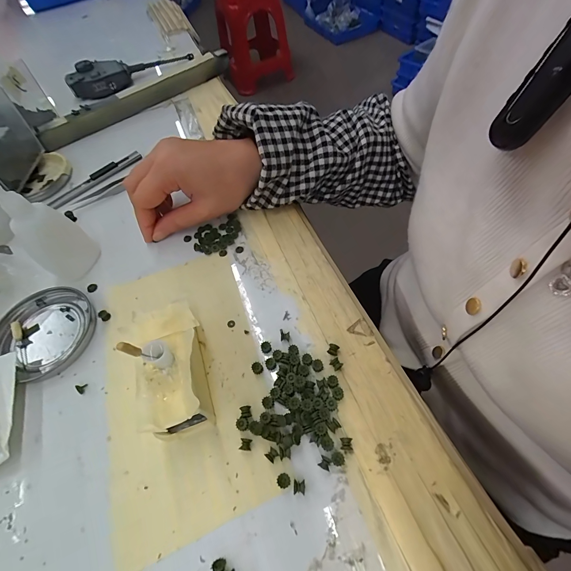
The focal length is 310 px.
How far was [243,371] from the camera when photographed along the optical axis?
22.2 centimetres

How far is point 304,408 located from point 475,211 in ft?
0.526

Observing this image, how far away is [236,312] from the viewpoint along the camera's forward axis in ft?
0.817

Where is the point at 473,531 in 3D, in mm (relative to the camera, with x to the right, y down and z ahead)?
(98, 128, 162)

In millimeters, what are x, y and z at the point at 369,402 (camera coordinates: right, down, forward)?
(55, 76, 204)

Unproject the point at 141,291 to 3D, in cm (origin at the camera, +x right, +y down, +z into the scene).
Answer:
(-12.5, 0.6, 26.9)

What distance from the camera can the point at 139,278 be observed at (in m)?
0.275

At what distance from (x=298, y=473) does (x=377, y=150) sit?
0.297 meters

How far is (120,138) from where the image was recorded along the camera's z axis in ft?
1.418

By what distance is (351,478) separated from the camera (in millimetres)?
182

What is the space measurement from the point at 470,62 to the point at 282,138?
5.30 inches

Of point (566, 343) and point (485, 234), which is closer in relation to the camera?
point (566, 343)

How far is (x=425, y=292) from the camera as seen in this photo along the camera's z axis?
0.795ft

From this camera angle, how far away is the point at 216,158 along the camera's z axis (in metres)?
0.253

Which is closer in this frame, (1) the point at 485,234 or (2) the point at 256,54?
(1) the point at 485,234

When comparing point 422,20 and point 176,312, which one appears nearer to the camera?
point 176,312

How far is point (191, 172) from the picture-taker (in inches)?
9.69

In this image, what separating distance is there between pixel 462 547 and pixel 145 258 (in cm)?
30.4

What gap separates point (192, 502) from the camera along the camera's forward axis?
18.2 cm

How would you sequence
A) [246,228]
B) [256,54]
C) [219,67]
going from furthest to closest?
[256,54] > [219,67] > [246,228]

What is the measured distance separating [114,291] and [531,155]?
307mm

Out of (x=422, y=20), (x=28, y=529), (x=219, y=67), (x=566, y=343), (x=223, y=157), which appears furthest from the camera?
(x=422, y=20)

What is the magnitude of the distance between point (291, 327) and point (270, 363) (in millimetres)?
33
